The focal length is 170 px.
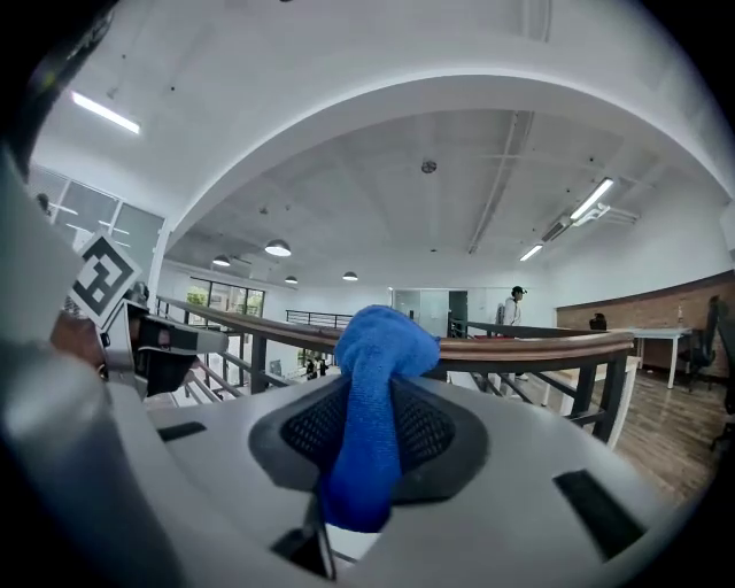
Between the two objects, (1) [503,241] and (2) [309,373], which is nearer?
(1) [503,241]

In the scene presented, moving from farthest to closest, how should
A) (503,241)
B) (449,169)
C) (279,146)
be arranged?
(503,241) > (449,169) > (279,146)

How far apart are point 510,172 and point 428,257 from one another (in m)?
4.24

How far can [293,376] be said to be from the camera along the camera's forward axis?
27.459 ft

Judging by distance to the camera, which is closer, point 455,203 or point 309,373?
point 455,203

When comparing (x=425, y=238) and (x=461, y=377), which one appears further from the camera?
(x=425, y=238)

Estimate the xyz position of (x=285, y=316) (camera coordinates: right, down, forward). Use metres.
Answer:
(-4.419, 1.495, 8.390)

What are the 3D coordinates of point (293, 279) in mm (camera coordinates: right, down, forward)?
(-3143, -326, 6702)

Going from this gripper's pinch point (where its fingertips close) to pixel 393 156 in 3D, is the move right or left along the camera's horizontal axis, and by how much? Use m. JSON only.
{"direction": "right", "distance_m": 0.391}

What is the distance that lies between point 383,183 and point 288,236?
146.64 inches

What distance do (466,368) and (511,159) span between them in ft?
10.65

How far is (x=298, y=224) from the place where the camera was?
15.418 feet

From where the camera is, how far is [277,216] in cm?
415.7

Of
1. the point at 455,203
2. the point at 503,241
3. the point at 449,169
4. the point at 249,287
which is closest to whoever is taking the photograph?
the point at 449,169

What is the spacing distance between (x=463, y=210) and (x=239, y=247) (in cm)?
793.4

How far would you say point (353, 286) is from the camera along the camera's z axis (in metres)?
7.44

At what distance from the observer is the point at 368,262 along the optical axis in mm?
7041

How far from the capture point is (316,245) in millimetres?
6182

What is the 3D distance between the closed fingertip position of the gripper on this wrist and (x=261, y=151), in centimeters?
164.8

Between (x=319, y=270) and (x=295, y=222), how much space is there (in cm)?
340.5

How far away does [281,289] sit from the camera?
26.922 feet

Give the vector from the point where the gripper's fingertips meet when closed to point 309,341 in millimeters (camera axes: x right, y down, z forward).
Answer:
(-202, 132, 452)

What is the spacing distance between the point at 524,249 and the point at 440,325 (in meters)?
4.55

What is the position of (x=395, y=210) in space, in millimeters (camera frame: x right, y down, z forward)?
(622, -1913, 4072)

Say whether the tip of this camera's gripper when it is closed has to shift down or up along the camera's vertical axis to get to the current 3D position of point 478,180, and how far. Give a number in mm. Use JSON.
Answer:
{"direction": "up", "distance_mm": 2081}

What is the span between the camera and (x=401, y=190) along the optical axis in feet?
10.92

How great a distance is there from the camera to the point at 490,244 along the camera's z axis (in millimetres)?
4925
